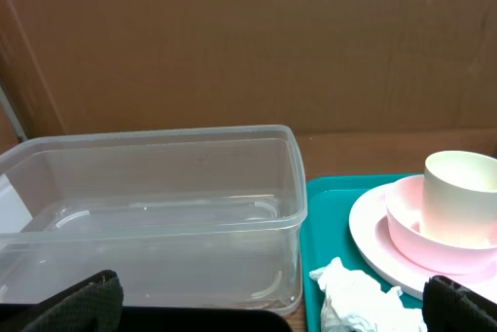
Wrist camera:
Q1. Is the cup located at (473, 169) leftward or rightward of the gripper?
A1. Right, no doubt.

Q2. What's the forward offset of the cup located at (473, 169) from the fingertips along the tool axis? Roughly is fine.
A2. Estimated 8 in.

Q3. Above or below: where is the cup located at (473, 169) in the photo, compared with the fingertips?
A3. The cup located at (473, 169) appears above the fingertips in the photo.

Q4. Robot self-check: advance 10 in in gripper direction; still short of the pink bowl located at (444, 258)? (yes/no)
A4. No

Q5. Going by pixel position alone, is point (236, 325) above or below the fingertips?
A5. Point (236, 325) appears below the fingertips in the camera image.

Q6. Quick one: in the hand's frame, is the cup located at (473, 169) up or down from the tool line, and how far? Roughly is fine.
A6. The up/down offset of the cup located at (473, 169) from the tool axis, in the tool frame, is 2 in down.

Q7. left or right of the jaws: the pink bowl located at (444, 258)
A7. From what I can see, right.

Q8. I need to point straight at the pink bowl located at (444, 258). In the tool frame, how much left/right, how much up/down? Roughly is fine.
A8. It's 6 in to the right and 5 in down in the gripper's frame.

